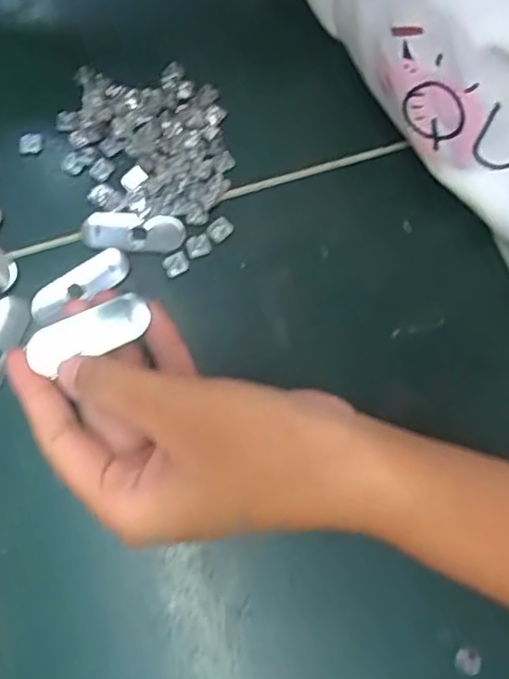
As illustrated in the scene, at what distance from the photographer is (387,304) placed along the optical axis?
322 millimetres

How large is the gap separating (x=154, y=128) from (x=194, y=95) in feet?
0.09

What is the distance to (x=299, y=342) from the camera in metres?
0.32

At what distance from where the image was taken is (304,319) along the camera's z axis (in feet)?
1.04

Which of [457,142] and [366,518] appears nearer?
[366,518]

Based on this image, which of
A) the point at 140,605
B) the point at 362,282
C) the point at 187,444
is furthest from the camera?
the point at 362,282

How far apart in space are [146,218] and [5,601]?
181 millimetres

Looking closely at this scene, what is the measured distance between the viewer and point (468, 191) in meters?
0.31

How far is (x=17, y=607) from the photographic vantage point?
0.28m

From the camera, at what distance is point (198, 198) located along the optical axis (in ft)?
1.05

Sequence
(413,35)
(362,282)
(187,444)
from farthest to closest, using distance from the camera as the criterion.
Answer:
(362,282) → (413,35) → (187,444)

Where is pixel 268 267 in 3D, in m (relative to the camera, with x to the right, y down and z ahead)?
(0.006, -0.036, 0.321)

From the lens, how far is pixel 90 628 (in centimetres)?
28.1

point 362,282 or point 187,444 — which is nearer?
point 187,444

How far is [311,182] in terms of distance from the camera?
0.33 metres

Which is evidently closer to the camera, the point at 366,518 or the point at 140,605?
the point at 366,518

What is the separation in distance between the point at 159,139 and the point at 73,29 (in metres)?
0.12

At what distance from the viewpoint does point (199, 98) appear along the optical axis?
32.8 centimetres

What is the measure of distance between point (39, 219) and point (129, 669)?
20.3cm

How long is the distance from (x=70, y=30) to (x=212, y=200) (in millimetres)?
166

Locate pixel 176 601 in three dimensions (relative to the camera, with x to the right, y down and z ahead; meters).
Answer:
(-0.034, 0.109, 0.288)

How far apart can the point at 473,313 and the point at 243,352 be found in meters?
0.11

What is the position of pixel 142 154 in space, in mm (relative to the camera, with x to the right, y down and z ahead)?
(-58, -95, 320)
